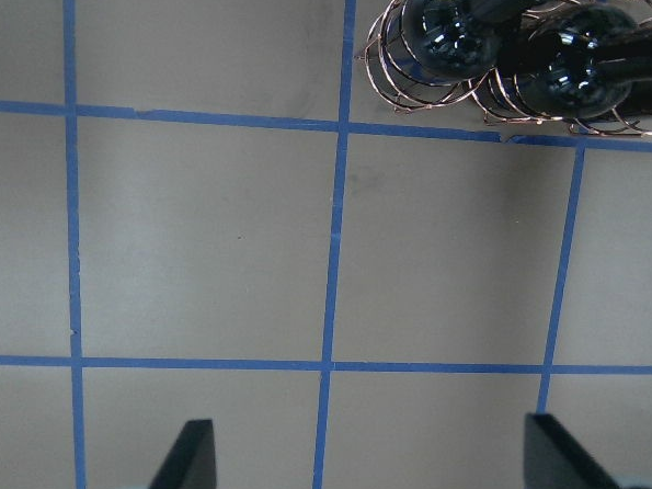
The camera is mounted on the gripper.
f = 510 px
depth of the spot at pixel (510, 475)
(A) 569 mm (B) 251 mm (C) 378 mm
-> A
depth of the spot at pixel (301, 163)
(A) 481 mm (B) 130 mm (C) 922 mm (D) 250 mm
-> A
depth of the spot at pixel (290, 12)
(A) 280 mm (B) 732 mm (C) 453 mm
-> C
